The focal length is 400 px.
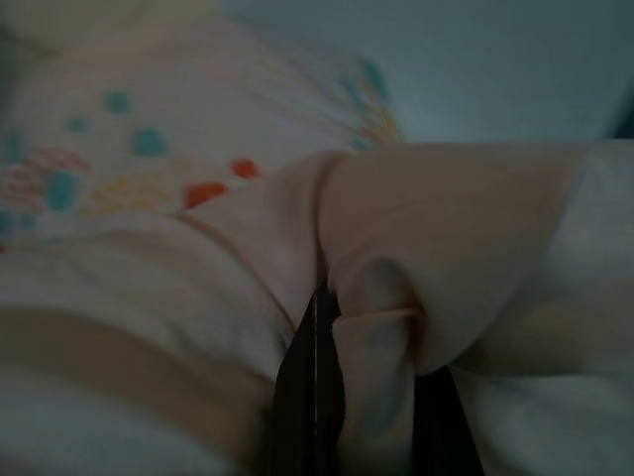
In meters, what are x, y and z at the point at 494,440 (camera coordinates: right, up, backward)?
(0.035, -0.041, -0.080)

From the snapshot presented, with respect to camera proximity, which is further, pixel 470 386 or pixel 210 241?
pixel 210 241

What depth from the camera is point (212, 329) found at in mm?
98

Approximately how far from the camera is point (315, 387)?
6.7cm

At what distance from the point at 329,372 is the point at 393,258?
0.073 ft

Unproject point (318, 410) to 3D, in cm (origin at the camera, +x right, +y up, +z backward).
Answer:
(0.0, -2.9, -6.5)

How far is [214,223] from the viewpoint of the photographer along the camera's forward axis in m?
0.130

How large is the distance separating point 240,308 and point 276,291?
11mm

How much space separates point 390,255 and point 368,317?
12mm

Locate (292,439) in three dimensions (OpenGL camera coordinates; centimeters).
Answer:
(-0.4, -3.2, -6.2)

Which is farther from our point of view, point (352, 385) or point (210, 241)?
point (210, 241)

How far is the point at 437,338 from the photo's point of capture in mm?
68

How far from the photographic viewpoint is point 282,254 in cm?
11.6

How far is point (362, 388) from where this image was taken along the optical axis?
64 mm

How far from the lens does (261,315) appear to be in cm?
10.5

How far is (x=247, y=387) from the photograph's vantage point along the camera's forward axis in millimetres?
87

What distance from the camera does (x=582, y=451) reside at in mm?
82

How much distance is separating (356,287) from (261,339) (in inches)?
1.50

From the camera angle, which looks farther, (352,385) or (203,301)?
(203,301)
